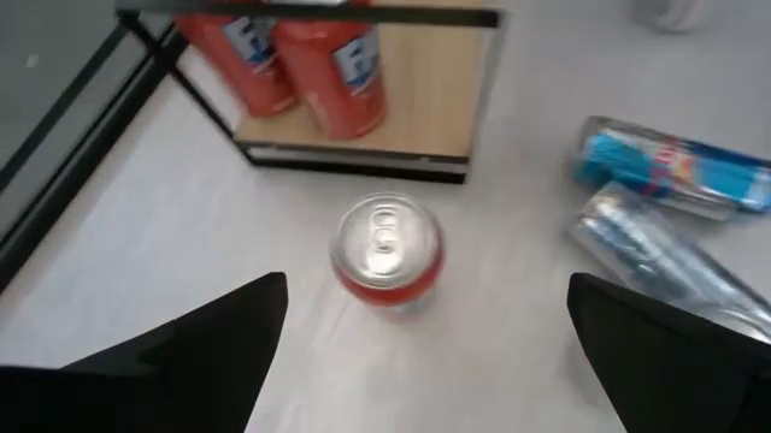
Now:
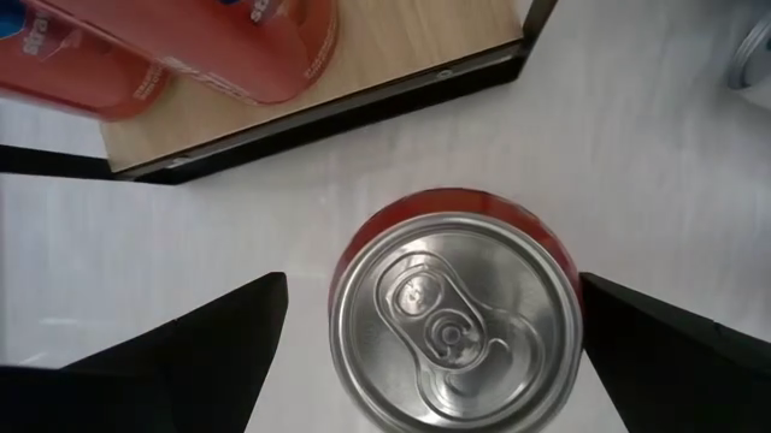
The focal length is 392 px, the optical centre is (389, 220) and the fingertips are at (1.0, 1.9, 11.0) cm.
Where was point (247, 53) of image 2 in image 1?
[341, 107]
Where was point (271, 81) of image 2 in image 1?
[341, 127]
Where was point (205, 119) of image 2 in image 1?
[296, 134]
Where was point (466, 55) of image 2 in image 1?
[436, 155]
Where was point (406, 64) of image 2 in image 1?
[407, 147]
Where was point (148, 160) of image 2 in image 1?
[256, 140]
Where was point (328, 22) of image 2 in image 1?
[379, 111]
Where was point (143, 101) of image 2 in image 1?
[274, 111]
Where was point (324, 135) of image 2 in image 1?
[351, 172]
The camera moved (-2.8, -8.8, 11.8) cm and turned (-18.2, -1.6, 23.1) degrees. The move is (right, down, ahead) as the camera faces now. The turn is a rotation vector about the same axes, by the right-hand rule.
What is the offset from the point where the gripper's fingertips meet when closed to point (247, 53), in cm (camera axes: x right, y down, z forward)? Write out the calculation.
In image 1: (341, 107)
Lens distortion: small
Without the rotation = (341, 107) rotated by (18.2, 1.6, -23.1) degrees = (272, -10)
Disparity in y = -10 − 53 = -63 px
Pixels from centre = -10 − 220 = -230 px
Depth = (focal length × move down − pixels from centre × move ahead) ÷ disparity = (392 × (-8.8) − (-230) × 11.8) ÷ (-63) = (-3449.6 − (-2714)) ÷ (-63) = -735.6 ÷ (-63) = 11.7 cm
Right of the camera = (x − centre x) × depth ÷ focal length = (247 − 389) × 11.7 ÷ 392 = -4.2 cm
Down from the camera = (y − centre y) × depth ÷ focal length = (53 − 220) × 11.7 ÷ 392 = -5.0 cm
Offset = (right, down, depth) − fingertips = (-4.2, -5.0, 11.7) − (1.0, 1.9, 11.0) = (-5.2, -6.9, 0.7) cm
Between the fingers? no
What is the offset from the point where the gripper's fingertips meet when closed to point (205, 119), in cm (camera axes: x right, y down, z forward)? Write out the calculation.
In image 1: (296, 134)
Lens distortion: small
Without the rotation = (296, 134) rotated by (18.2, 1.6, -23.1) degrees = (242, 43)
Disparity in y = 43 − 119 = -76 px
Pixels from centre = 43 − 220 = -177 px
Depth = (focal length × move down − pixels from centre × move ahead) ÷ disparity = (392 × (-8.8) − (-177) × 11.8) ÷ (-76) = (-3449.6 − (-2088.6)) ÷ (-76) = -1361 ÷ (-76) = 17.9 cm
Right of the camera = (x − centre x) × depth ÷ focal length = (205 − 389) × 17.9 ÷ 392 = -8.4 cm
Down from the camera = (y − centre y) × depth ÷ focal length = (119 − 220) × 17.9 ÷ 392 = -4.6 cm
Offset = (right, down, depth) − fingertips = (-8.4, -4.6, 17.9) − (1.0, 1.9, 11.0) = (-9.4, -6.5, 6.9) cm
Between the fingers? no
